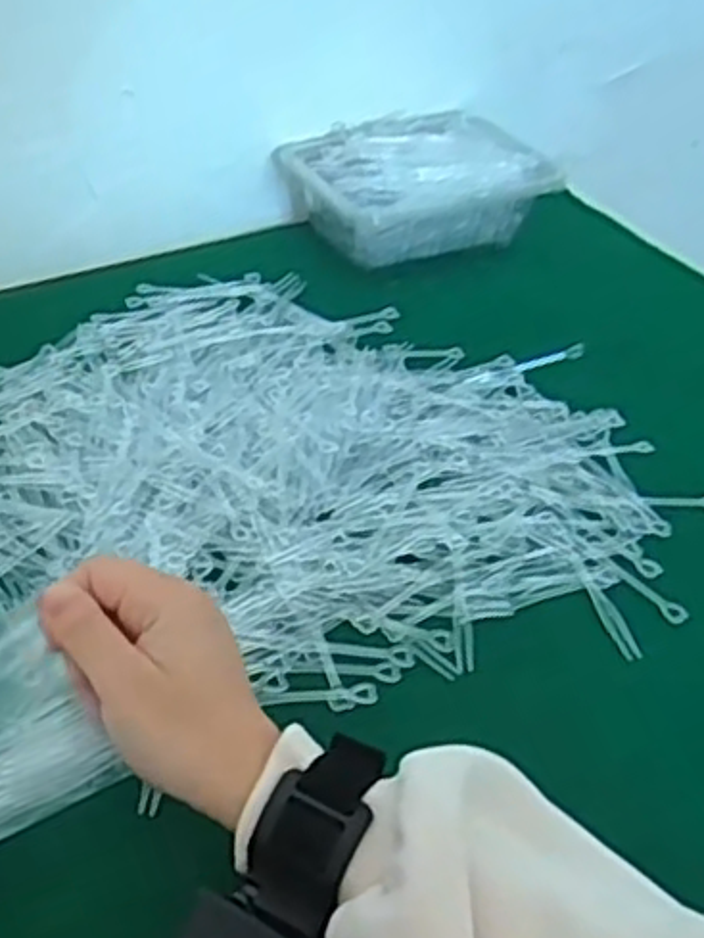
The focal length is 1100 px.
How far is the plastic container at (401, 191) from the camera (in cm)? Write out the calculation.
Opposite edges: (295, 208), (552, 163)
True size ≈ 19.3 cm
Size in pixels = √((552 - 295)² + (208 - 163)²) = 261 px
Depth = focal length × true size / size in pixels = 1100 × 19.3 / 261 = 81.3 cm
